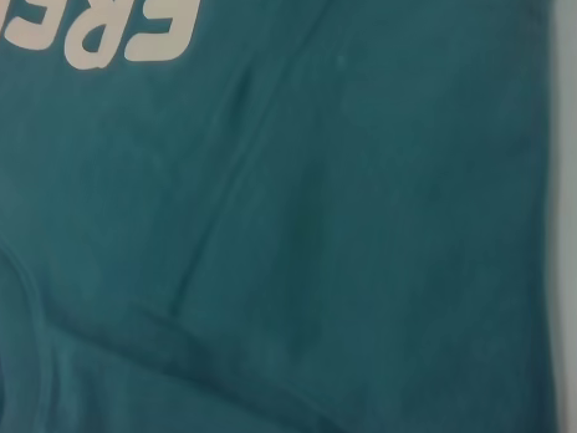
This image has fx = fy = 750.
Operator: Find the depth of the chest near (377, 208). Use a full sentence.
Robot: From the lens, the chest near (377, 208) is about 9.4 in away.
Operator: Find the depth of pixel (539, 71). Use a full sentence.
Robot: From the lens, pixel (539, 71) is about 8.9 in away.
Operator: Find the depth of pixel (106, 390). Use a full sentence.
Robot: From the lens, pixel (106, 390) is about 10.7 in away.
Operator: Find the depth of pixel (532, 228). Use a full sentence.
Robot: From the lens, pixel (532, 228) is about 8.5 in away.
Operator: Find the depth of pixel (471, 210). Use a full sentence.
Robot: From the lens, pixel (471, 210) is about 8.8 in away.
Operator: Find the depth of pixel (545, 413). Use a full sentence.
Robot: From the lens, pixel (545, 413) is about 8.0 in away.
